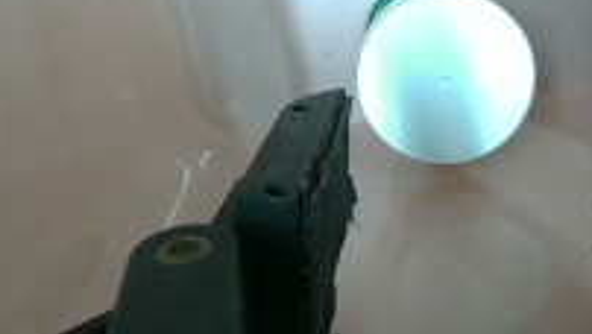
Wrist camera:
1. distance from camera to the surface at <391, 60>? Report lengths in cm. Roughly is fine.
Close to 14 centimetres.
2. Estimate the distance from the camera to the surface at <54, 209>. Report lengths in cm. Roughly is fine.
Somewhere near 23 centimetres.
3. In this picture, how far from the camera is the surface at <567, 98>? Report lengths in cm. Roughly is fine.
The camera is 19 centimetres from the surface at <567, 98>.
